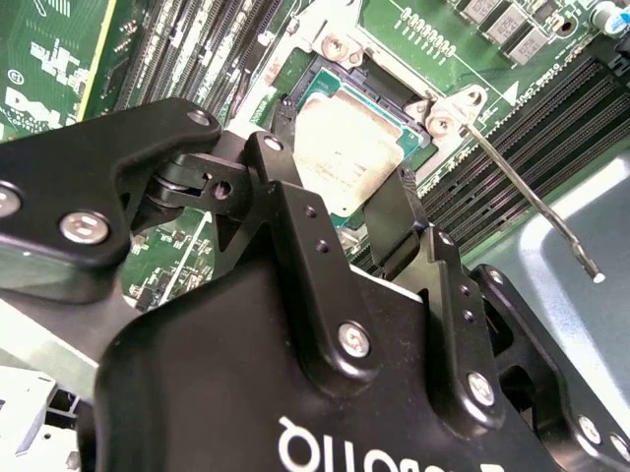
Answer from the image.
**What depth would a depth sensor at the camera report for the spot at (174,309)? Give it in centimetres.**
6.4 cm

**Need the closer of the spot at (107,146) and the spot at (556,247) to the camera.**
the spot at (107,146)

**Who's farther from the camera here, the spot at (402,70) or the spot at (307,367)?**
the spot at (402,70)

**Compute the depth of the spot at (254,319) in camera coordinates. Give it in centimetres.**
6.9 cm

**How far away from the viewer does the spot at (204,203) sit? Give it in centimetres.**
11.3 cm

